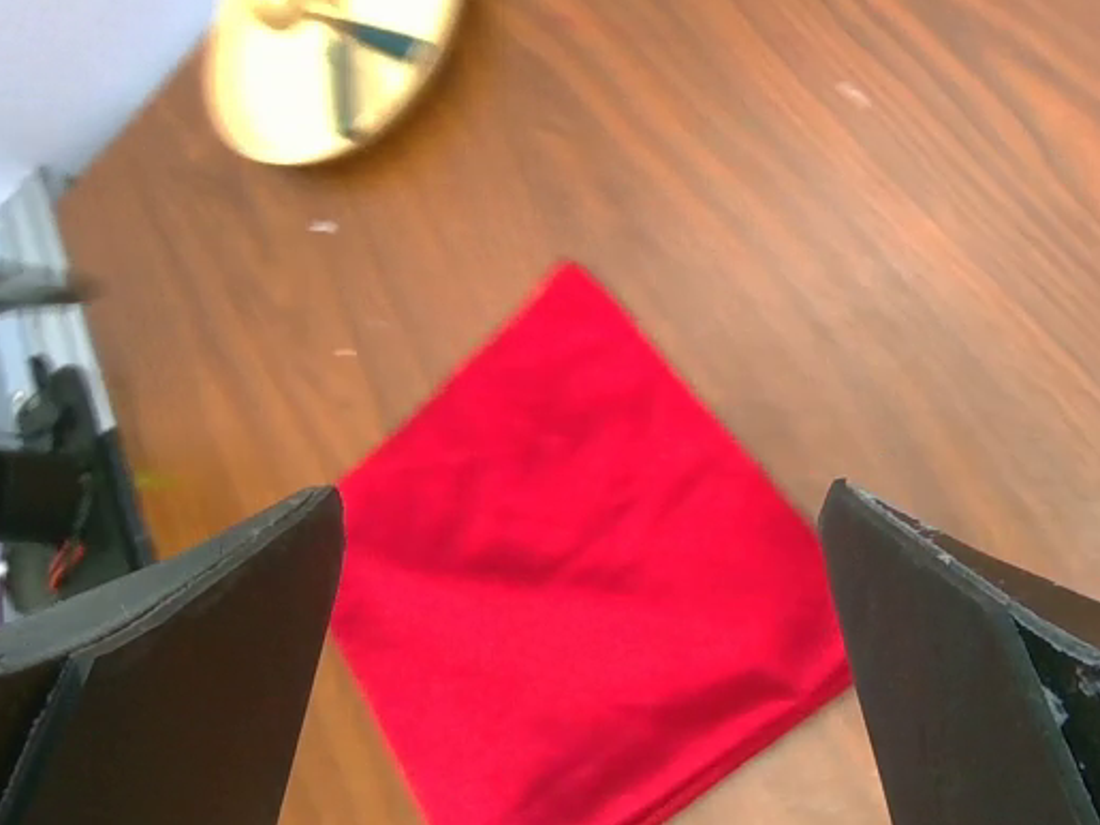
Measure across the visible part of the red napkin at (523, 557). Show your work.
True size ≈ 23.6 cm
Edge pixels: (419, 415), (697, 796)
Size in pixels = √((697 - 419)² + (796 - 415)²) = 472 px
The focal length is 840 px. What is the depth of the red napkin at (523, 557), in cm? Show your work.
Distance = focal length · true size / size in pixels = 840 · 23.6 / 472 = 42.0 cm
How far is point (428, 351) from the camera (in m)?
0.466
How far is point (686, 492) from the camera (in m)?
0.380
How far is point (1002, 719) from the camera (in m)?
0.086
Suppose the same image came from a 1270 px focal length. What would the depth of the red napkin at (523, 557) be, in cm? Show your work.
Distance = focal length · true size / size in pixels = 1270 · 23.6 / 472 = 63.5 cm
